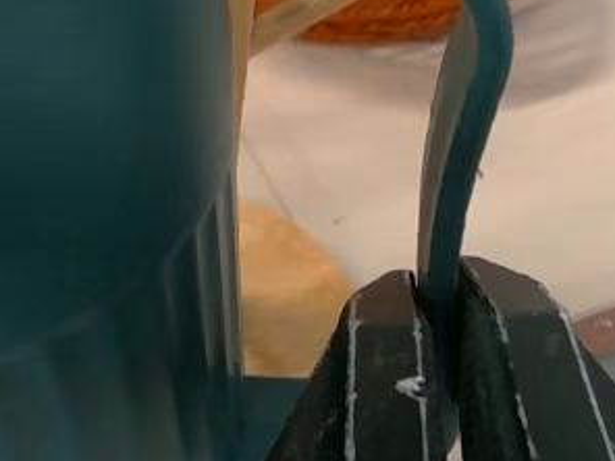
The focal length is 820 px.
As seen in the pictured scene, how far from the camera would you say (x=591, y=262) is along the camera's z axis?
34.1 cm

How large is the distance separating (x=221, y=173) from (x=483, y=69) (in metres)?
0.03

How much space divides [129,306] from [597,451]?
4.4 cm

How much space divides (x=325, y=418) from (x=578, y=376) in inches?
0.86

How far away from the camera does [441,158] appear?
8.3cm

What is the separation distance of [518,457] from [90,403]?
43 millimetres

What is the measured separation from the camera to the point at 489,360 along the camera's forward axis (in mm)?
73

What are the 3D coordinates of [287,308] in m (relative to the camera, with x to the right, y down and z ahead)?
(-0.007, 0.028, 0.297)

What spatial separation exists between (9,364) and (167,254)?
0.057 feet

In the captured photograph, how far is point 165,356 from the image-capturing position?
88mm

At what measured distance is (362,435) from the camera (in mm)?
65

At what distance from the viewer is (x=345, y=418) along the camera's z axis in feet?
0.22

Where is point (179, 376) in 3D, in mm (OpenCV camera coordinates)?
(-14, 16, 92)

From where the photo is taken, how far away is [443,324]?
0.290 ft

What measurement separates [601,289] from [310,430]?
0.29 meters

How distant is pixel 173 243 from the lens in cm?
8.3

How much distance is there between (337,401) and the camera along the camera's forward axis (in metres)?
0.07

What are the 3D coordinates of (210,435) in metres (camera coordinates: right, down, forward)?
(-0.012, 0.026, 0.104)
